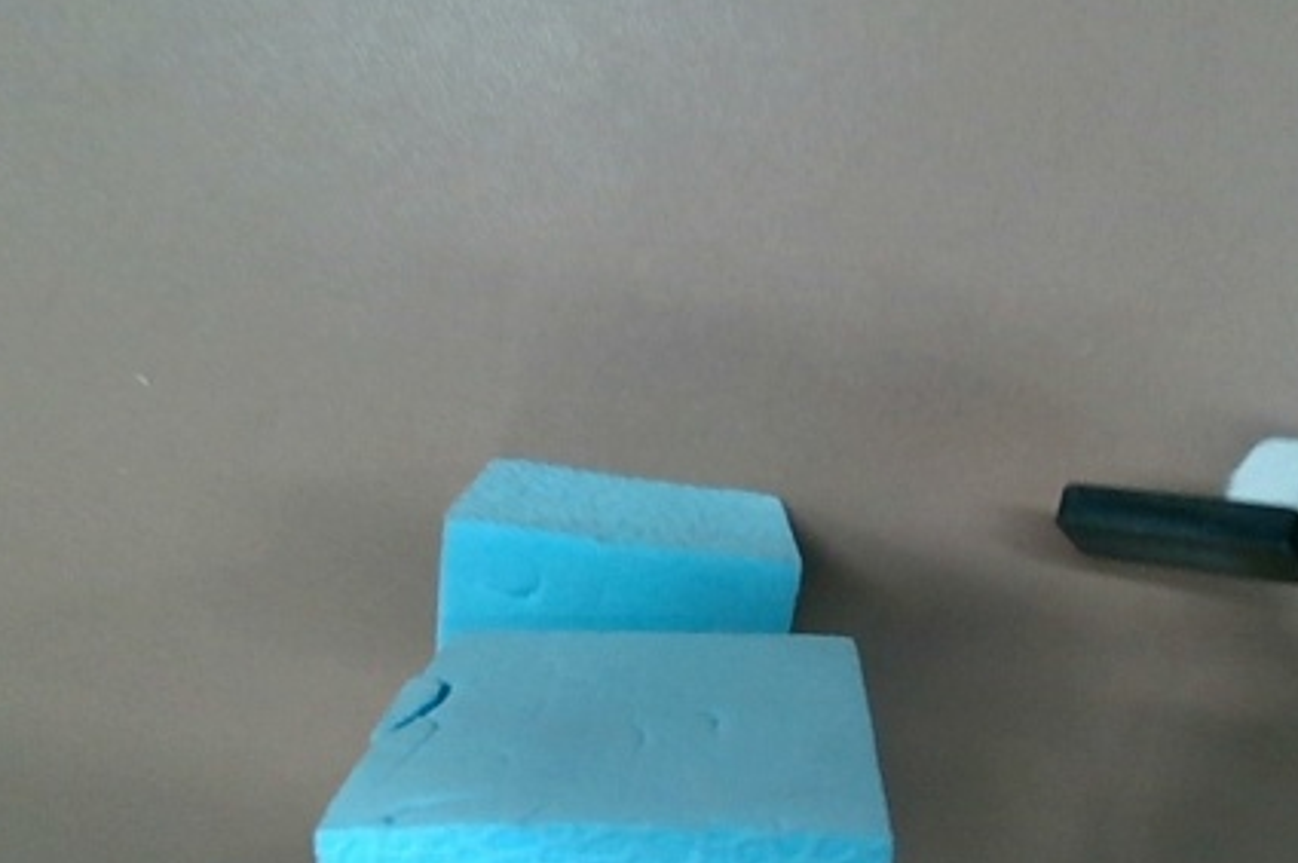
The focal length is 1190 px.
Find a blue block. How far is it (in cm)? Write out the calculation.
Pixel: (549, 543)
Edge pixels: (443, 551), (794, 542)
Apparent size = sqrt((794 - 443)^2 + (551 - 542)^2) = 351 px
Physical size: about 6.0 cm
Depth = focal length * physical size / apparent size = 1190 * 6.0 / 351 = 20.3 cm
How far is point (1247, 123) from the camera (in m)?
0.232
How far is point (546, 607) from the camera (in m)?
0.189
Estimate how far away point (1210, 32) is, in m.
0.227
